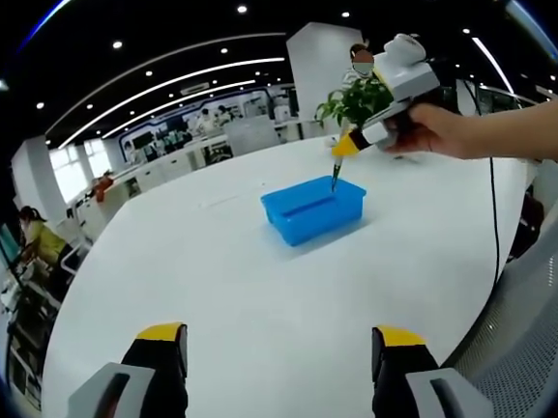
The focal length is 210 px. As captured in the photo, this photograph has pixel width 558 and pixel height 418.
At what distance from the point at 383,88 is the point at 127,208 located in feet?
3.901

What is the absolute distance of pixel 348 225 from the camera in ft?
1.163

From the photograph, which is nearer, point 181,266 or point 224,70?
point 181,266

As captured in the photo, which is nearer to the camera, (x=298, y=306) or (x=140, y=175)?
(x=298, y=306)

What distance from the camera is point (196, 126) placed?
15.400 feet

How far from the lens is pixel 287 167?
2.400 feet

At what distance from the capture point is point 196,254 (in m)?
0.362

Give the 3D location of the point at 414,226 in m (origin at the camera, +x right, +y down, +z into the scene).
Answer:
(0.246, 0.026, 0.311)

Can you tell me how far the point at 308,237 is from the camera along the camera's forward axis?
0.333 metres

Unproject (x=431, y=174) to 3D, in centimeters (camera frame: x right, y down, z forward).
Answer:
(47.3, -12.0, 49.8)

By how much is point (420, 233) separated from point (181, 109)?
18.657ft

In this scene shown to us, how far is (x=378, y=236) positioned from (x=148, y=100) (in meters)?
5.993

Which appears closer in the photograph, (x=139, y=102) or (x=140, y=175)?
(x=140, y=175)

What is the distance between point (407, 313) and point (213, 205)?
519 mm

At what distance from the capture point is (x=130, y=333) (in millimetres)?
205

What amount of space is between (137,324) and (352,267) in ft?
1.118

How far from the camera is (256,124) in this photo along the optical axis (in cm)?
171.7

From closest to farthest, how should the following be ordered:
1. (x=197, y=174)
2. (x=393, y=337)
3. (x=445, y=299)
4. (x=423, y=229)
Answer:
(x=393, y=337) → (x=445, y=299) → (x=423, y=229) → (x=197, y=174)

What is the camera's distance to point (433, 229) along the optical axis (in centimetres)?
28.9

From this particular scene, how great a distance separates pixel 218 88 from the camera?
4460 mm

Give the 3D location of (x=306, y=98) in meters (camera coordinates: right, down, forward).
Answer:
(0.475, -1.985, 3.249)

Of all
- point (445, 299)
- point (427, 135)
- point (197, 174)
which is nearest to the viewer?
point (445, 299)

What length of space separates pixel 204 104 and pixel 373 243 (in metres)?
5.516
